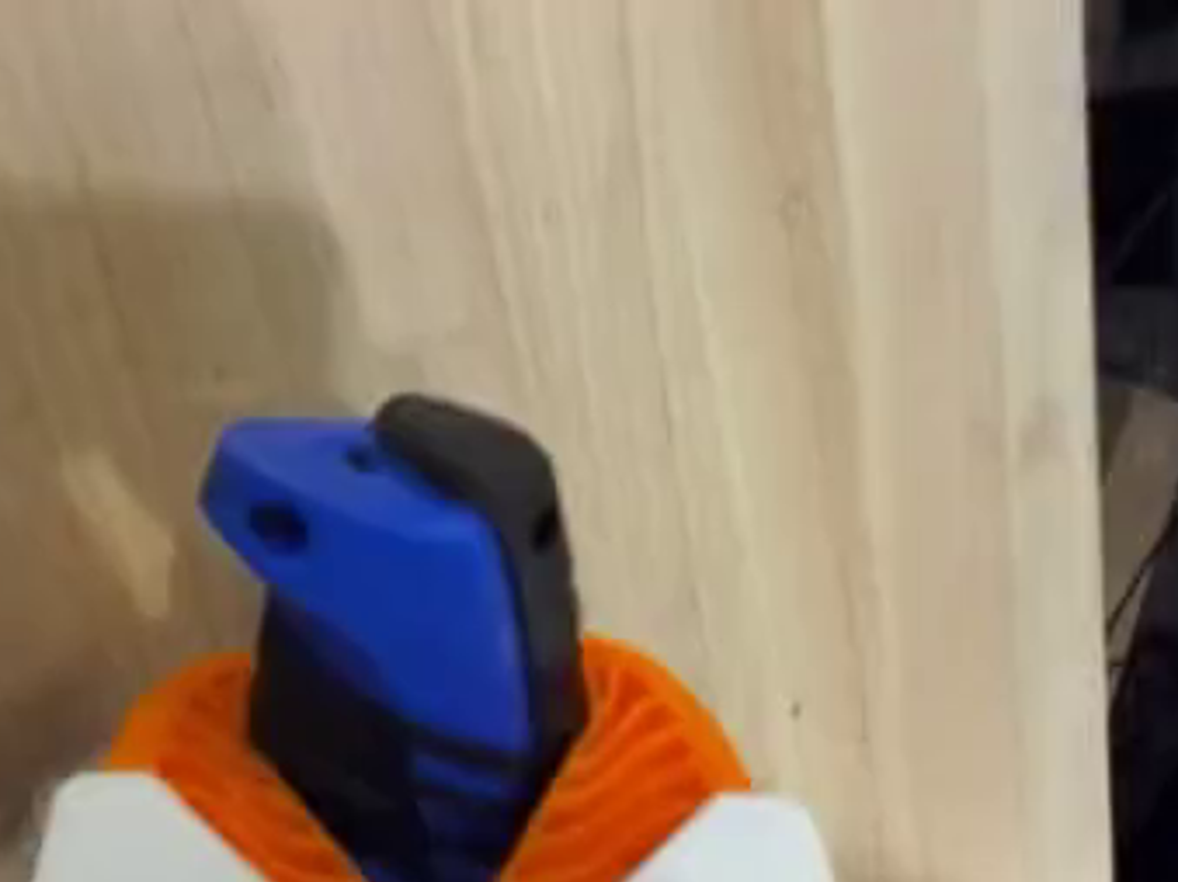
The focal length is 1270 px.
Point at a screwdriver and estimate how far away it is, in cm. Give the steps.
Position in the image: (387, 571)
Opposite edges: (270, 763), (587, 697)
Apparent size = √((587 − 270)² + (763 − 697)²) = 324 px
True size ≈ 4.3 cm
Distance from the camera = focal length × true size / apparent size = 1270 × 4.3 / 324 = 16.9 cm
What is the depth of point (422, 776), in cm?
16.7
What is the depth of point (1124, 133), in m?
1.18
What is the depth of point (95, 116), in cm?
18.8
